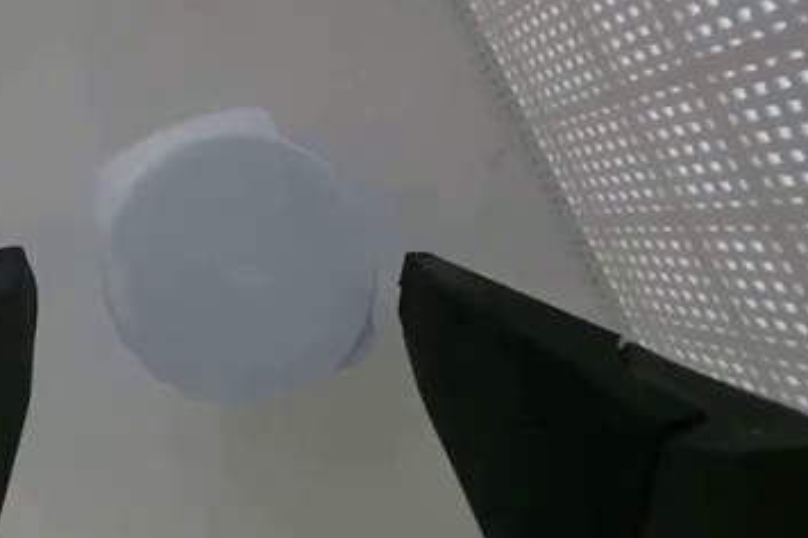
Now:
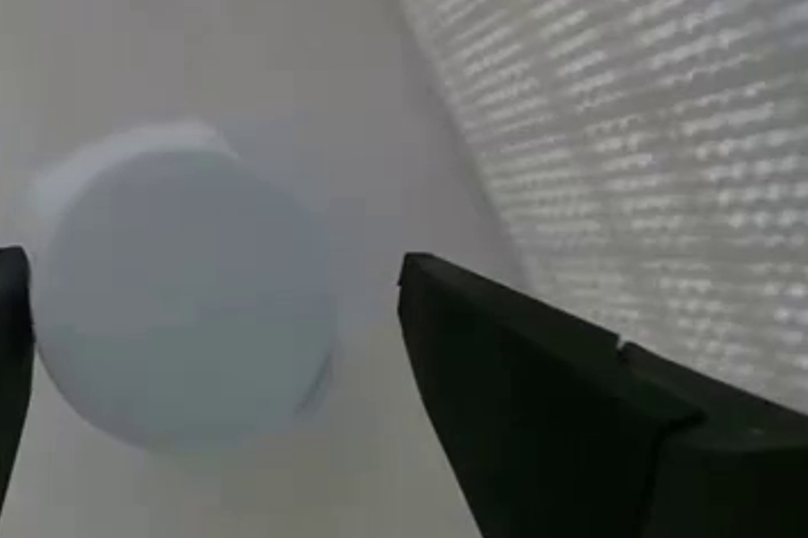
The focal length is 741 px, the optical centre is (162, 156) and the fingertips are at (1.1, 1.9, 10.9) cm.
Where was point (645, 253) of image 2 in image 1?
[699, 216]
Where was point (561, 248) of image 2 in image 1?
[617, 216]
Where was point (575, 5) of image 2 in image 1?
out of view
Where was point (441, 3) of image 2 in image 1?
out of view
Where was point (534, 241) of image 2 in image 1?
[591, 211]
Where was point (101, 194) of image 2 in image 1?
[156, 181]
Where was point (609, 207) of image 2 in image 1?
[662, 174]
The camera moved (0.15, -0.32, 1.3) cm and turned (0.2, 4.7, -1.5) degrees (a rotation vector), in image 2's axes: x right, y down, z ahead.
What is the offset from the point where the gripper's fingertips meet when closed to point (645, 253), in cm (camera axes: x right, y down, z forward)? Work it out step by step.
Match in image 1: (699, 216)
Lens distortion: small
Corrected for the turn = (699, 216) rotated by (-0.2, -4.7, 1.5) degrees = (610, 228)
Parallax in x = 610 - 645 = -35 px
Pixels from centre = 610 - 162 = 448 px
Depth = (focal length × move right - pixels from centre × move ahead) / parallax = (741 × 0.15 - 448 × 1.3) / (-35) = (111.15 - 582.4) / (-35) = -471.25 / (-35) = 13.5 cm
Right of the camera = (x - centre x) × depth / focal length = (645 - 162) × 13.5 / 741 = 8.8 cm
Down from the camera = (y - centre y) × depth / focal length = (253 - 156) × 13.5 / 741 = 1.8 cm
Offset = (right, down, depth) - fingertips = (8.8, 1.8, 13.5) - (1.1, 1.9, 10.9) = (7.7, -0.1, 2.6) cm
Between the fingers? no
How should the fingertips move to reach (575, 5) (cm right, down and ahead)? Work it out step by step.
Match in image 1: out of view, so can't triangulate
Depth by eye ≈ 13.2 cm
Right of the camera = (x - centre x) × depth / focal length = (575 - 162) × 13.2 / 741 = 7.4 cm
Down from the camera = (y - centre y) × depth / focal length = (5 - 156) × 13.2 / 741 = -2.7 cm
Offset = (right, down, depth) - fingertips = (7.4, -2.7, 13.2) - (1.1, 1.9, 10.9) = (6.3, -4.6, 2.3) cm
Between the fingers? no
